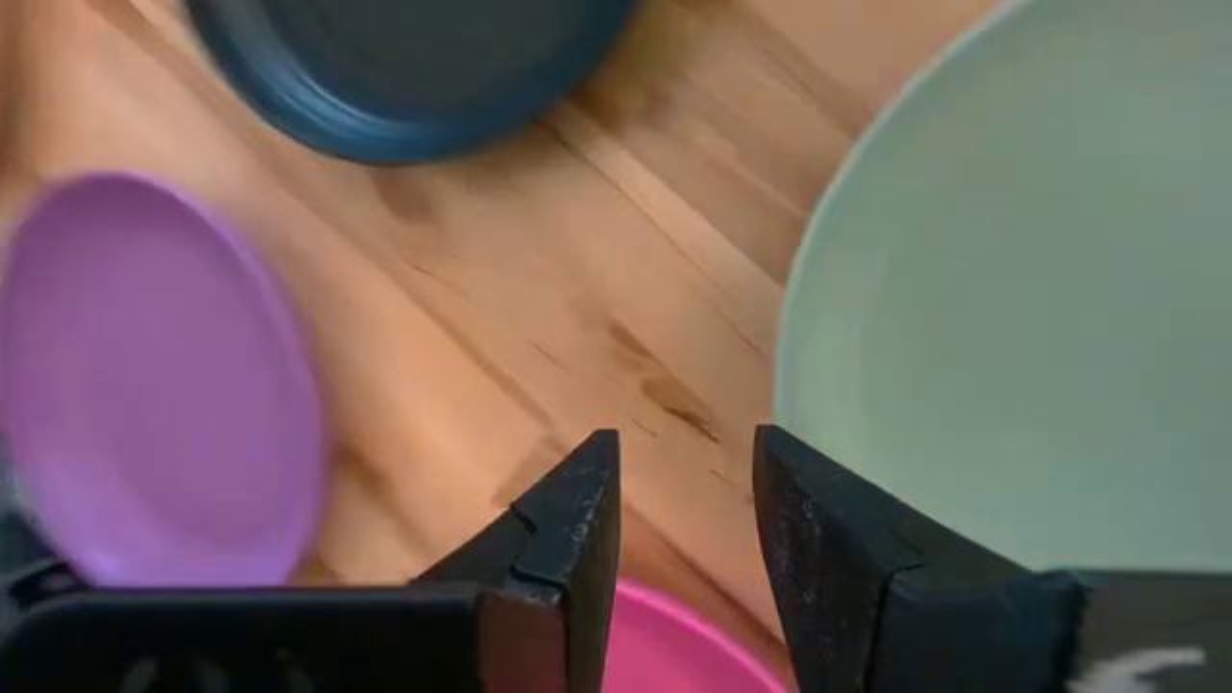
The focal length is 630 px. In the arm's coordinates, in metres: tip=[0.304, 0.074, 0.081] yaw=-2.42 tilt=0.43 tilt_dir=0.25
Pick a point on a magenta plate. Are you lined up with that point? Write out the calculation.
Magenta plate: at (164, 426)
Where the gripper would land: (774, 360)
Gap right in the picture ≈ -0.286 m
Gap up in the picture ≈ -0.052 m
Picture right, in the arm's axes = (cos(yaw), sin(yaw)) = (cos(-2.42), sin(-2.42)) = (-0.751, -0.661)
Picture up, in the arm's axes = (-sin(yaw), cos(yaw)) = (0.661, -0.751)
Move = gap right × picture right + gap up × picture up = -0.286 × (-0.751, -0.661) + (-0.052) × (0.661, -0.751) = (0.180, 0.228) m
Target = tip + move = (0.304, 0.074) + (0.180, 0.228) = (0.484, 0.302) m
Distance to move = √(0.180² + 0.228²) = 0.290 m
Lined up (within 0.02 m)? 0.290 ≥ 0.02, so no
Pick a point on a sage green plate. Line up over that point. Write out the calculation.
Sage green plate: at (1007, 335)
Where the gripper would land: (774, 360)
Gap right in the picture ≈ 0.064 m
Gap up in the picture ≈ 0.010 m
Picture right, in the arm's axes = (cos(yaw), sin(yaw)) = (cos(-2.42), sin(-2.42)) = (-0.751, -0.661)
Picture up, in the arm's axes = (-sin(yaw), cos(yaw)) = (0.661, -0.751)
Move = gap right × picture right + gap up × picture up = 0.064 × (-0.751, -0.661) + 0.010 × (0.661, -0.751) = (-0.041, -0.050) m
Target = tip + move = (0.304, 0.074) + (-0.041, -0.050) = (0.263, 0.024) m
Distance to move = √((-0.041)² + (-0.050)²) = 0.065 m
Lined up before the move (within 0.02 m)? 0.065 ≥ 0.02, so no
